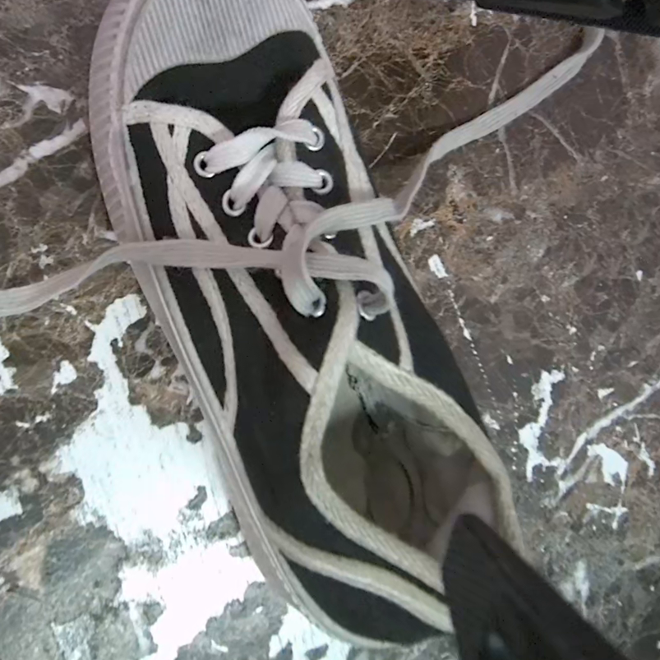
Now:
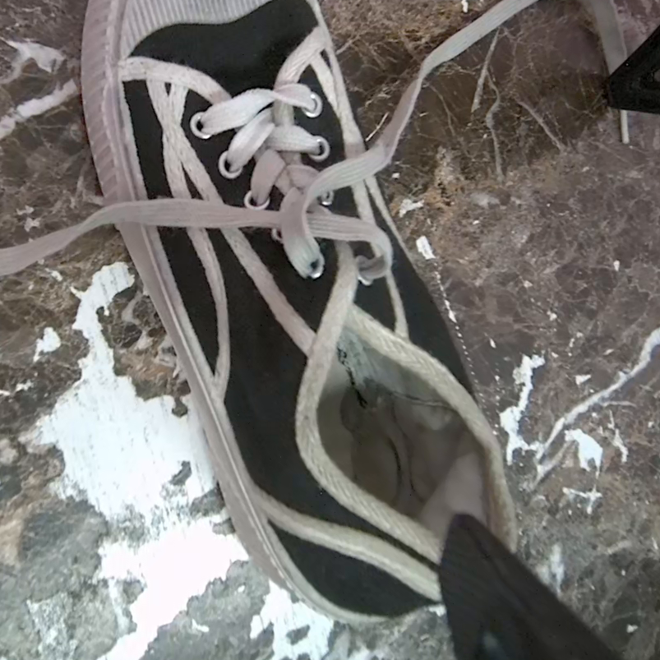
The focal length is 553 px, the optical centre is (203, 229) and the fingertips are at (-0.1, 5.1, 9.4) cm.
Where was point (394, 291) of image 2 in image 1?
[399, 325]
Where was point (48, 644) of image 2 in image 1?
out of view
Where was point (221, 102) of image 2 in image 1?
[223, 141]
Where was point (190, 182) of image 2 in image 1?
[194, 222]
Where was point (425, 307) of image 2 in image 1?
[430, 339]
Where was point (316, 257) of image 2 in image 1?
[317, 297]
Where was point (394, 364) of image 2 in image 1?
[401, 395]
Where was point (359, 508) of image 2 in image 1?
[366, 541]
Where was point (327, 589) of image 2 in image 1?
[339, 617]
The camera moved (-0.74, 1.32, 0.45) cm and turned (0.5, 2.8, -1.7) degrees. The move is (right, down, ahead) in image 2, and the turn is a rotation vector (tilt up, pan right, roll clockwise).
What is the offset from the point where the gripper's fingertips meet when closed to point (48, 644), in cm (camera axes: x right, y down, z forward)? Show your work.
Match in image 1: out of view, so can't triangulate
Depth by eye ≈ 19.7 cm
Right of the camera ≈ -5.5 cm
Down from the camera ≈ 13.9 cm
From the fingertips = (right, down, depth) − fingertips = (-5.5, 13.9, 19.7) − (-0.1, 5.1, 9.4) = (-5.4, 8.8, 10.3) cm
If I closed now, would that point be between the fingertips? no
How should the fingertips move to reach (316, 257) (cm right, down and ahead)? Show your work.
Match in image 1: (317, 297)
Lens distortion: small
Without the rotation = (317, 297) rotated by (-0.5, -2.8, 1.7) degrees = (287, 304)
Parallax in y = 304 − 257 = 47 px
Pixels from centre = 304 − 229 = 75 px
Depth = (focal length × move down − pixels from centre × move ahead) / parallax = (553 × 1.32 − 75 × 0.45) / 47 = (729.96 − 33.75) / 47 = 696.21 / 47 = 14.8 cm
Right of the camera = (x − centre x) × depth / focal length = (316 − 203) × 14.8 / 553 = 3.0 cm
Down from the camera = (y − centre y) × depth / focal length = (257 − 229) × 14.8 / 553 = 0.7 cm
From the fingertips = (right, down, depth) − fingertips = (3.0, 0.7, 14.8) − (-0.1, 5.1, 9.4) = (3.1, -4.4, 5.4) cm
If I closed now, would that point be between the fingertips? no
